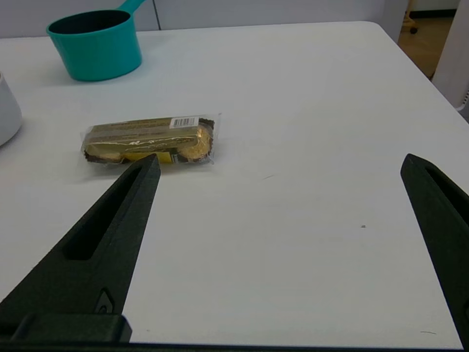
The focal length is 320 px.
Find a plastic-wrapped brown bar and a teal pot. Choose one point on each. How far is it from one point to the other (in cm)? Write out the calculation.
Plastic-wrapped brown bar: pixel (150, 139), depth ≈ 27.8 cm
Teal pot: pixel (95, 44), depth ≈ 40.6 cm
Gap across the image ≈ 17.8 cm
Depth gap = 40.6 - 27.8 = 12.8 cm
Total distance = √(gap across the image² + depth gap²) = √(17.8² + 12.8²) = 21.9 cm
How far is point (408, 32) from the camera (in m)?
2.564
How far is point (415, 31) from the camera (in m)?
2.552
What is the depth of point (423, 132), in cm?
31.9
